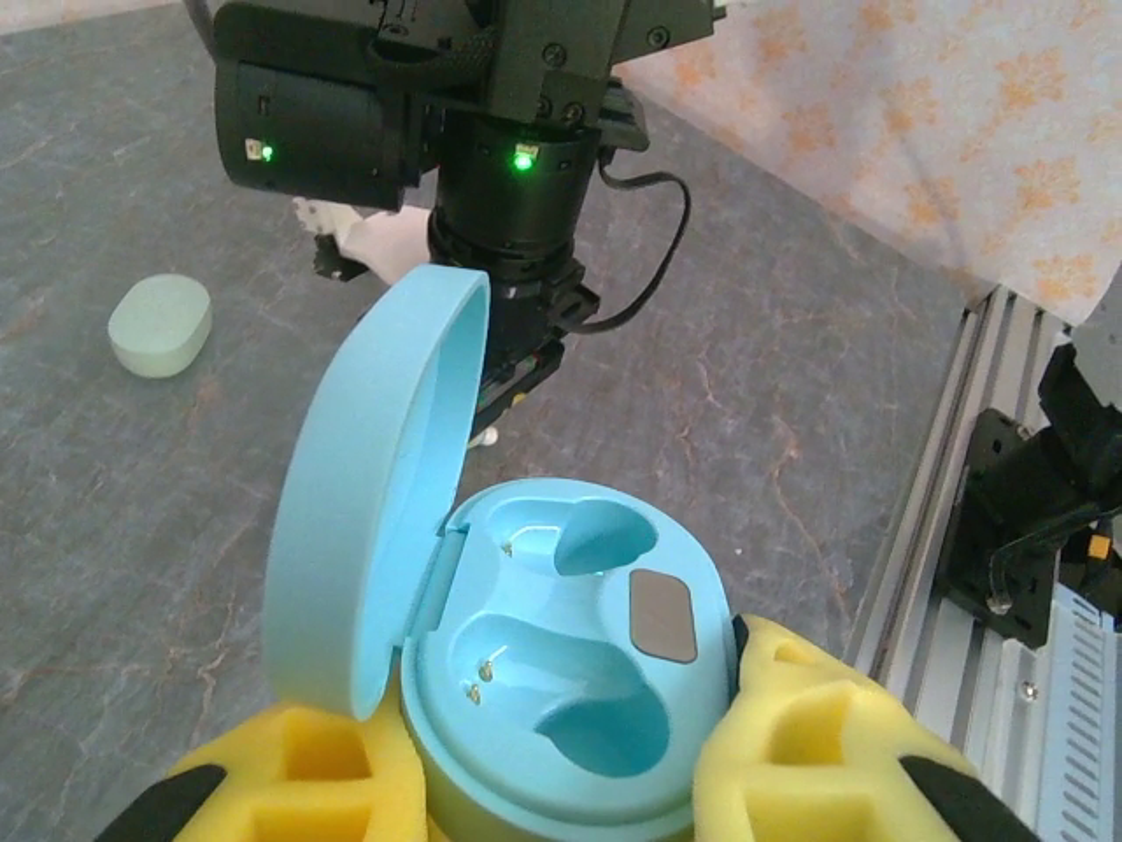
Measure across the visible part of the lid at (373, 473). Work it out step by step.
Actual size ≈ 4.8 cm
Edge pixels: (312, 701), (430, 267)
Size in the image = √((430 - 312)² + (701 - 267)²) = 450 px
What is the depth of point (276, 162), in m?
0.225
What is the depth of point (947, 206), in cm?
67.5
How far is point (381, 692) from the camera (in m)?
0.072
